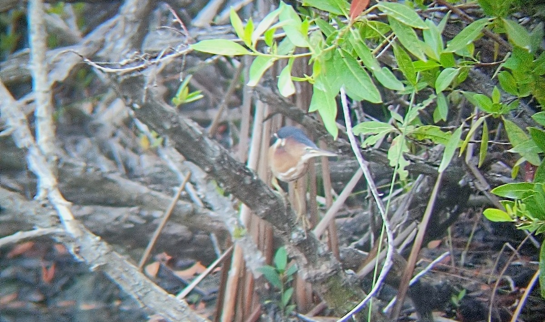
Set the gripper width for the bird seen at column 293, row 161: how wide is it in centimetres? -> About 11.0cm.
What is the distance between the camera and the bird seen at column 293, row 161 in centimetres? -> Estimated at 101.2cm.
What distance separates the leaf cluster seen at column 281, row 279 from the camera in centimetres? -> Maybe 110.6cm.
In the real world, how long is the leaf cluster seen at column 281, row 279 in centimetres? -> I'd put the leaf cluster seen at column 281, row 279 at 11.8cm.
